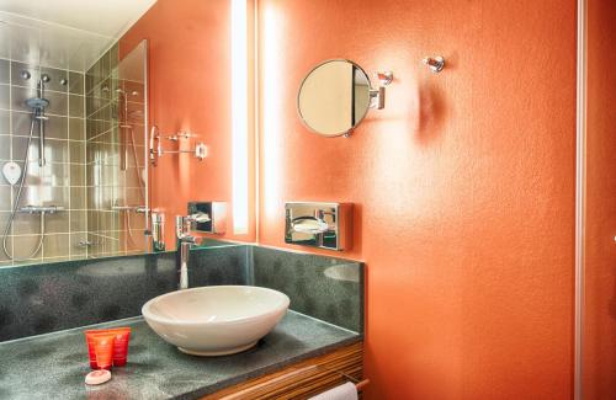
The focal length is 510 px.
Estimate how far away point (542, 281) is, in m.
1.290
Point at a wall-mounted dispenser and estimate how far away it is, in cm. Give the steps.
Position in the image: (319, 224)
Edge pixels: (286, 220), (351, 229)
Span in pixels = √((351 - 286)² + (229 - 220)²) = 66 px
True span ≈ 23.1 cm
Distance from the camera = focal length · true span / span in pixels = 510 · 23.1 / 66 = 178.5 cm
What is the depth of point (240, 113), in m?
2.193
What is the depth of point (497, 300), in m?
1.376
